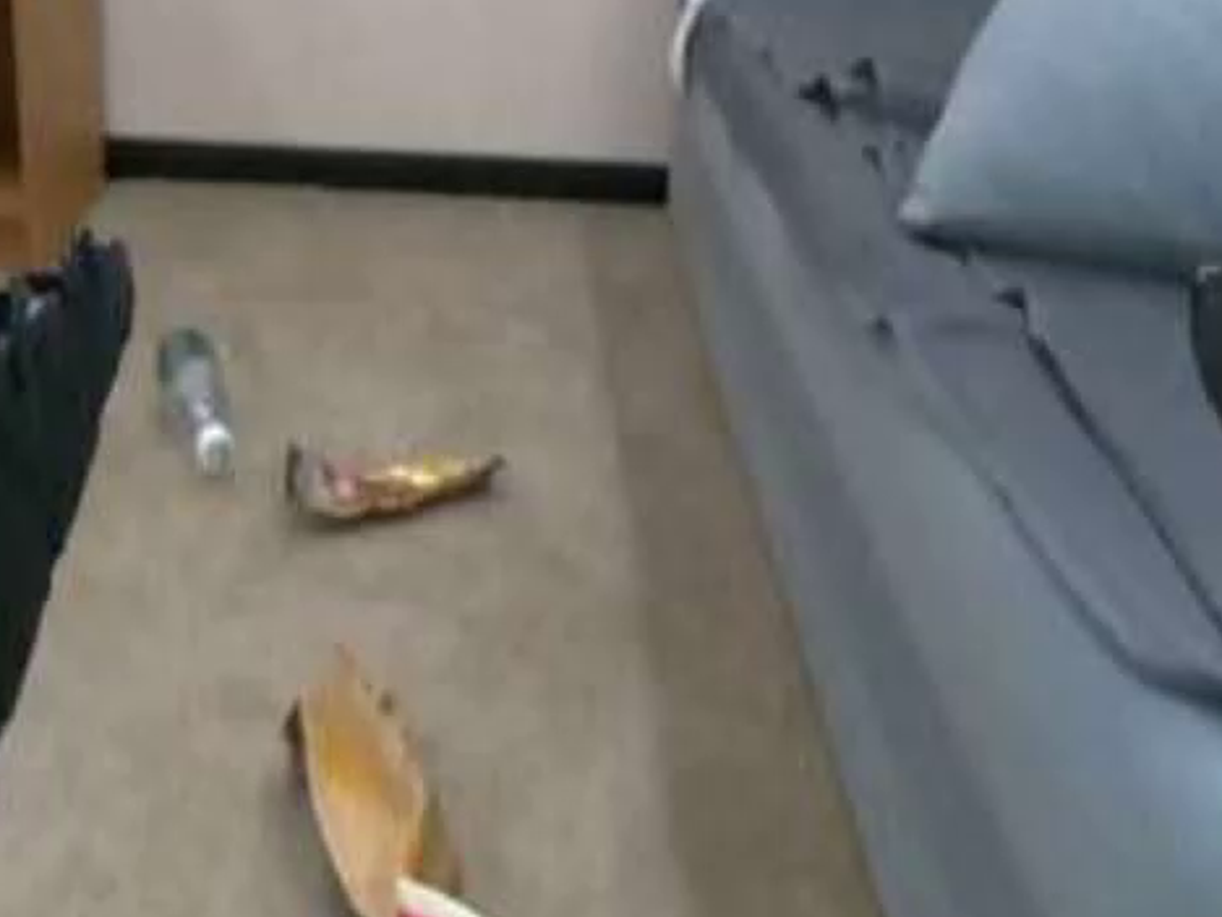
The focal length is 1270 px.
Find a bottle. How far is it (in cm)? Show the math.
Location: (186, 361)
Edges: (182, 331), (208, 477)
Size in the image = √((208 - 182)² + (477 - 331)²) = 148 px
Actual size ≈ 13.8 cm
Depth = focal length × actual size / size in the image = 1270 × 13.8 / 148 = 118.4 cm
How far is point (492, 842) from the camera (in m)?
0.857
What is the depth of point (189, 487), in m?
1.185
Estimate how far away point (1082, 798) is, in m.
0.487
